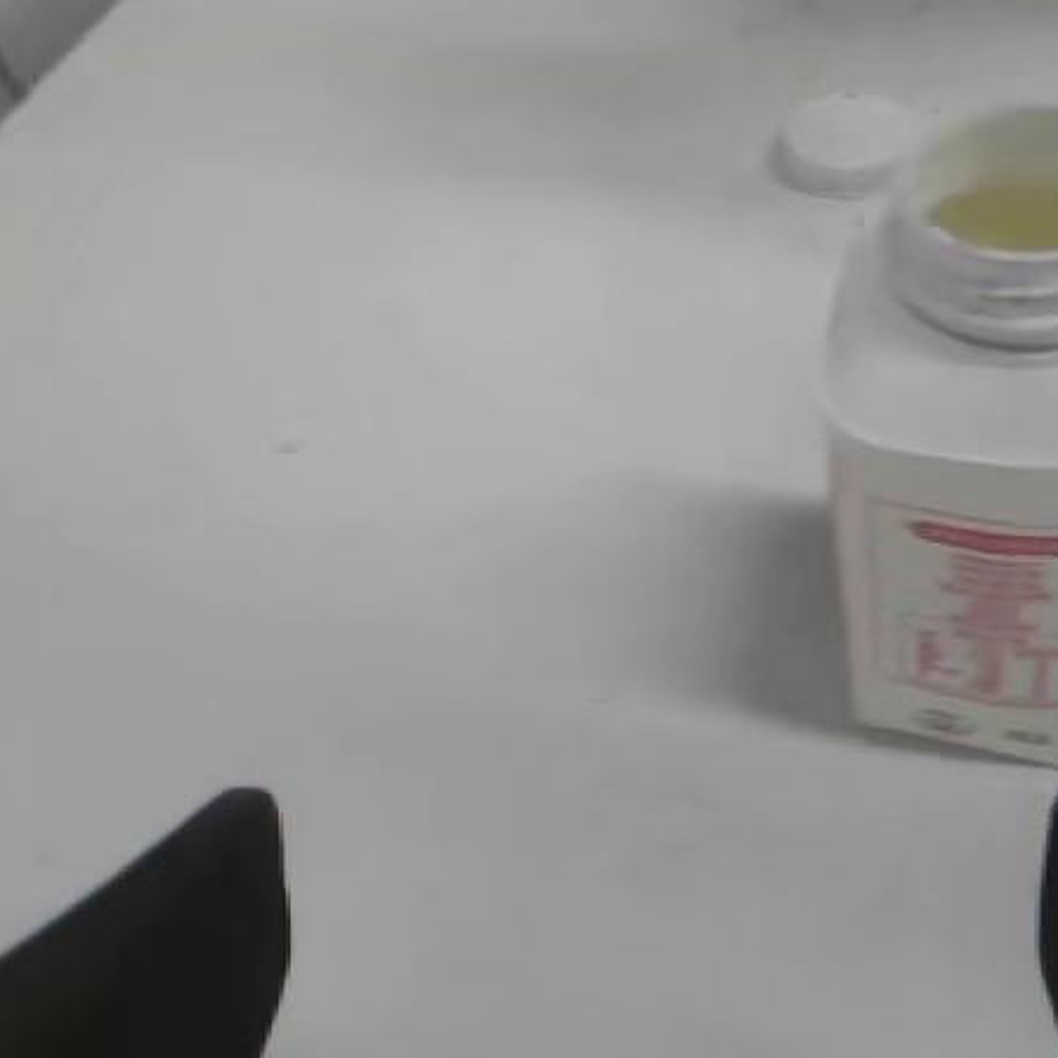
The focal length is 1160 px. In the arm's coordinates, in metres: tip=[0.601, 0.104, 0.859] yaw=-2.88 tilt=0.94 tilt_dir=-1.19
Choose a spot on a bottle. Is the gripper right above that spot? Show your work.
Bottle: at (1019, 402)
Spot straight below the gripper: (746, 1040)
Gap right in the picture: about 0.049 m
Gap up in the picture: about 0.072 m
Picture right, in the arm's axes = (cos(yaw), sin(yaw)) = (cos(-2.88), sin(-2.88)) = (-0.966, -0.259)
Picture up, in the arm's axes = (-sin(yaw), cos(yaw)) = (0.259, -0.966)
Move = gap right * picture right + gap up * picture up = 0.049 * (-0.966, -0.259) + 0.072 * (0.259, -0.966) = (-0.029, -0.082) m
Target = tip + move = (0.601, 0.104) + (-0.029, -0.082) = (0.572, 0.022) m
Distance to move = sqrt((-0.029)^2 + (-0.082)^2) = 0.087 m
Lined up (within 0.02 m)? 0.087 >= 0.02, so no
